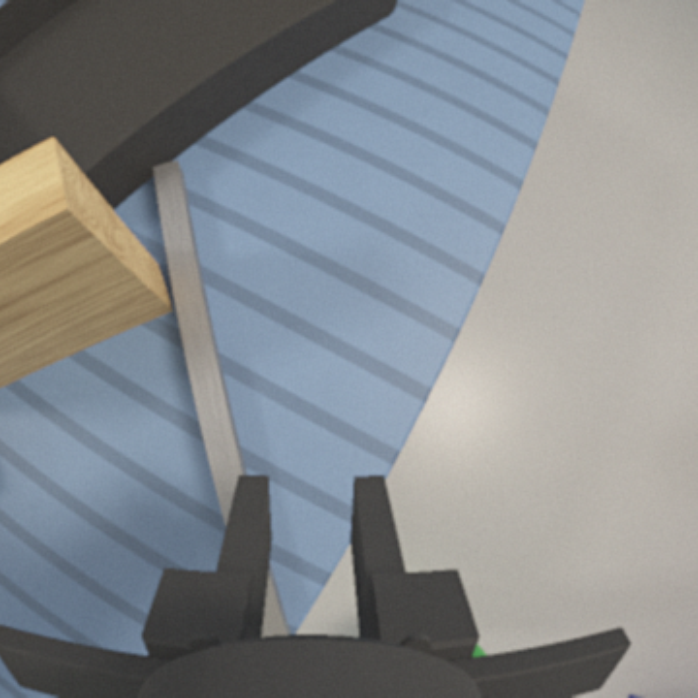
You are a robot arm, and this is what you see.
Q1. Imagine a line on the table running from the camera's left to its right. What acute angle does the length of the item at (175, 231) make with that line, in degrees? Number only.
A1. 75

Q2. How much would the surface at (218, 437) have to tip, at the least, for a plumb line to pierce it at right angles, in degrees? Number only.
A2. 0

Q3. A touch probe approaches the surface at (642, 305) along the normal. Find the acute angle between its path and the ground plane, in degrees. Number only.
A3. 90

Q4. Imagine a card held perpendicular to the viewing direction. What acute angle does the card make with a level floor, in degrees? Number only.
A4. 11

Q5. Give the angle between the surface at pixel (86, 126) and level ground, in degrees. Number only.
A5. 0

